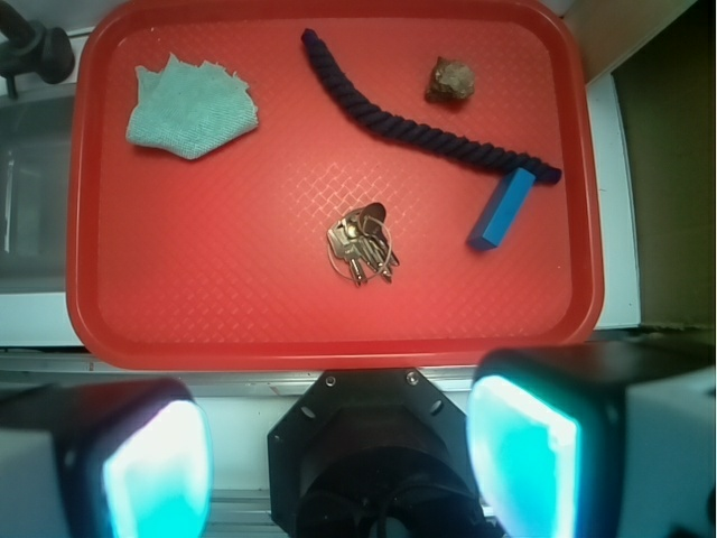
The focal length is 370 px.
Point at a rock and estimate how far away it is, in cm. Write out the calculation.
Pixel: (450, 80)
Opposite edges: (431, 78), (474, 87)
Size in the image = √((474 − 431)² + (87 − 78)²) = 44 px
True size ≈ 3.3 cm
Depth = focal length × true size / size in the image = 370 × 3.3 / 44 = 27.8 cm
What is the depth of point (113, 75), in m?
0.301
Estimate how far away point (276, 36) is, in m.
0.298
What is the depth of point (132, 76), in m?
0.300
